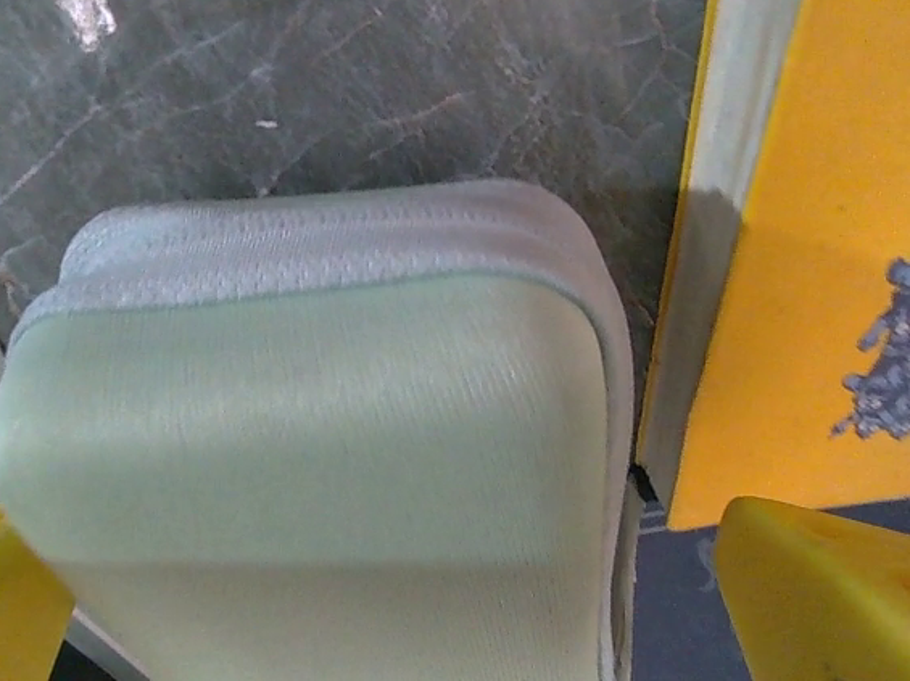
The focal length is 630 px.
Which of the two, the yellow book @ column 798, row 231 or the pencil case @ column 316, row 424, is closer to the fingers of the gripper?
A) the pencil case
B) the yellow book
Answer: A
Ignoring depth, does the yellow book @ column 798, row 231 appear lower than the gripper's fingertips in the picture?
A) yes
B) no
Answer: B
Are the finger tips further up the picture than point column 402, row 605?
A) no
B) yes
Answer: B
